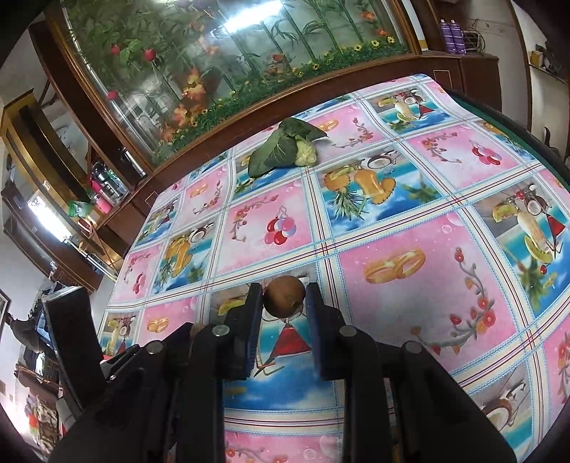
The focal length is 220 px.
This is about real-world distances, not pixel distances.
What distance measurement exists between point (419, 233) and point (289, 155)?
0.217m

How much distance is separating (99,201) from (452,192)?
201.3 centimetres

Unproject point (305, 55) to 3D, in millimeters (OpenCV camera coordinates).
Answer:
(120, -945, 864)

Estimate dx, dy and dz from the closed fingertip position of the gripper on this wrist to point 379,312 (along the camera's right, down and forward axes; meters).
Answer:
(0.071, 0.021, 0.015)

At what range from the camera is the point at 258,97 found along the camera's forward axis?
101.2cm

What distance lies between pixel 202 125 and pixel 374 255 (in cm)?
124.4

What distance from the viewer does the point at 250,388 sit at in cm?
14.6

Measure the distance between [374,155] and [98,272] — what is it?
4186 millimetres

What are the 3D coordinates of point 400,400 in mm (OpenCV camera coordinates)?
(37, 53, 47)

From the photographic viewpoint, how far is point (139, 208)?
1.250 m

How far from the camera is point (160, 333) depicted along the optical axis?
0.756 ft

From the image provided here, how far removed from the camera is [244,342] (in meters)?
0.071

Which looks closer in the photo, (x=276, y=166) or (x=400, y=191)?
(x=400, y=191)

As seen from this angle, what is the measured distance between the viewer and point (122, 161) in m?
1.201

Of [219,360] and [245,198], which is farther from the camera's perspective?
[245,198]

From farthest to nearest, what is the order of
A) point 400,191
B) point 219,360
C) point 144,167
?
point 144,167 > point 400,191 > point 219,360

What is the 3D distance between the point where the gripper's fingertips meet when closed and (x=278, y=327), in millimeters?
62

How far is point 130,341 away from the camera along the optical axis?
0.813ft

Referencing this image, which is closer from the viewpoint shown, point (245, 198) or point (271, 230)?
point (271, 230)

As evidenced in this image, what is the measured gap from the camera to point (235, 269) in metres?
0.245

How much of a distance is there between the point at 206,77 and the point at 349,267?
1235 mm

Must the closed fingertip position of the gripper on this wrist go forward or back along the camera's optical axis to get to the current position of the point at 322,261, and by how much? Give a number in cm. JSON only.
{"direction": "forward", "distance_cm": 6.8}

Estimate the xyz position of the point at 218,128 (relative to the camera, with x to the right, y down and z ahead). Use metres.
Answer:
(-0.346, -0.576, 1.057)

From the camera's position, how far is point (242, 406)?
13.6 cm

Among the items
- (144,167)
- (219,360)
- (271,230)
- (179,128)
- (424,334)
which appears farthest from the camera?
(144,167)

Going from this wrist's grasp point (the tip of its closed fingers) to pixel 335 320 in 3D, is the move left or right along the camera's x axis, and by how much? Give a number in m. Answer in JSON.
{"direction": "right", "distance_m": 0.021}

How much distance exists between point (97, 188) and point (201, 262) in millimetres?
1847
